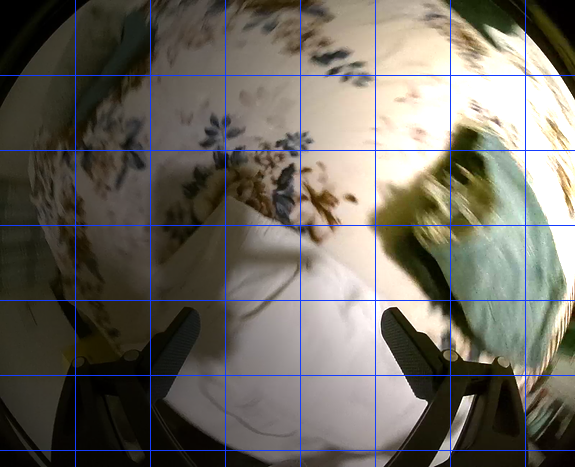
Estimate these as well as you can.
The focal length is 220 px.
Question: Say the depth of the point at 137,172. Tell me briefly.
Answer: Depth: 0.248 metres.

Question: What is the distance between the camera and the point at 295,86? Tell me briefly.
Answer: About 0.231 metres.

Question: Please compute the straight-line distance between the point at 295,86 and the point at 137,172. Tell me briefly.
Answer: Best guess: 0.233 metres.

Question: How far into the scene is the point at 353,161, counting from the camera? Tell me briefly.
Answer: Looks like 0.235 metres.

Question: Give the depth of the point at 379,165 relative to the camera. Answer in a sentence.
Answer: It's roughly 0.233 metres from the lens.

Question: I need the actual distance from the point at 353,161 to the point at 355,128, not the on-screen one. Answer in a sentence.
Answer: I get 0.043 metres.

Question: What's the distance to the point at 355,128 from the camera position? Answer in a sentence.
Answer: The depth is 0.232 metres.

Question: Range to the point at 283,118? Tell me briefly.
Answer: About 0.234 metres.

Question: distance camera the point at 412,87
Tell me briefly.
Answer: 0.224 metres, roughly.

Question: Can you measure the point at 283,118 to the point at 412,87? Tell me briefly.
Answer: Roughly 0.196 metres in a straight line.

